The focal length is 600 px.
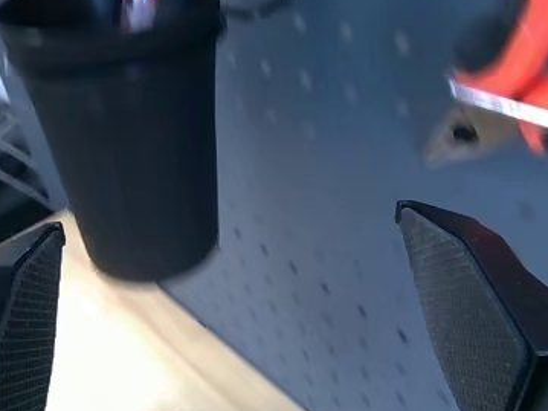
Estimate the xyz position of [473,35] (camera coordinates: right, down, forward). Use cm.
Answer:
(7.1, -6.1, 22.4)

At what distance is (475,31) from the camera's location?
0.22 meters

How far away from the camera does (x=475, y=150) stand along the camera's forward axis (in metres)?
0.25

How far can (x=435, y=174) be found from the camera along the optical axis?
0.878ft

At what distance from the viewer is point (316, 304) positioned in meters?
0.38

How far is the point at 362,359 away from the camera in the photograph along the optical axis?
1.230 ft

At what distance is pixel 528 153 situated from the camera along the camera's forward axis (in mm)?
232

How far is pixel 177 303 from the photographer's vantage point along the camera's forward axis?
1.805ft

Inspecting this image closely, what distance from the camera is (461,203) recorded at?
0.27 meters

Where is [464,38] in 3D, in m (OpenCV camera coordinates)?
(0.069, -0.061, 0.227)

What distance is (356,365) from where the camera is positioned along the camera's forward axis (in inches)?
15.09

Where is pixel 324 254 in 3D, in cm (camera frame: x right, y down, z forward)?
(2.8, 2.8, 35.4)
